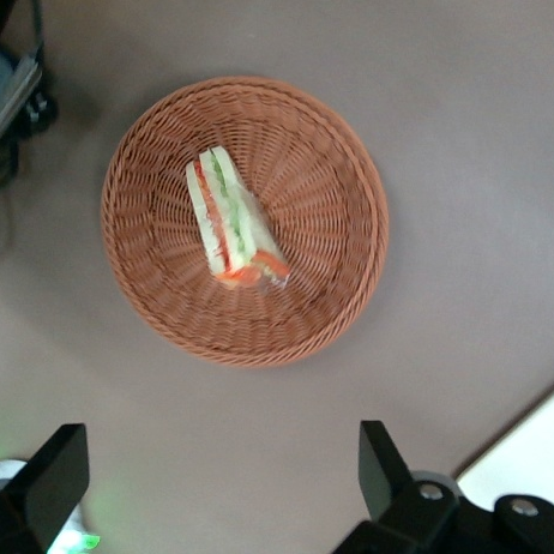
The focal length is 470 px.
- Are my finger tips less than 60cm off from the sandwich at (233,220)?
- yes
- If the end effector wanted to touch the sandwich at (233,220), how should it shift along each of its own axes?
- 3.8cm to the left; 5.4cm up; 30.5cm forward
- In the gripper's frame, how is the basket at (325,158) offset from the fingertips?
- 5.5cm to the right; 11.5cm up; 34.4cm forward
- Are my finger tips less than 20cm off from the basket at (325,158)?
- no
